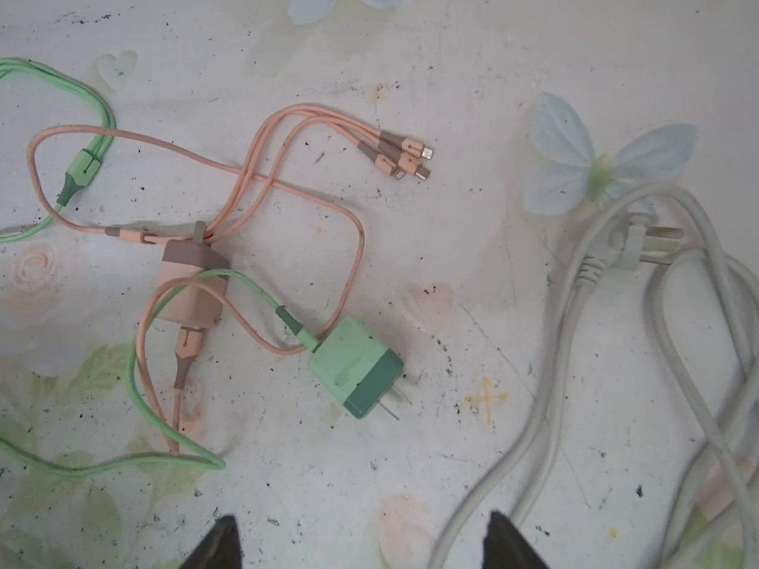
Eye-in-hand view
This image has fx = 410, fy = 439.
Give the horizontal offset in the image from the fingertips to the pink charger located at (192, 291). Answer in inches. Digits only. Count right as positive.
-3.8

How much farther forward along the gripper's pointing direction is the green charger located at (357, 371) than the fingertips in inches? Digits only.
5.2

How much reach is still needed along the approach axis to get level with the pink charger located at (192, 291) in inches? Digits only.
6.2

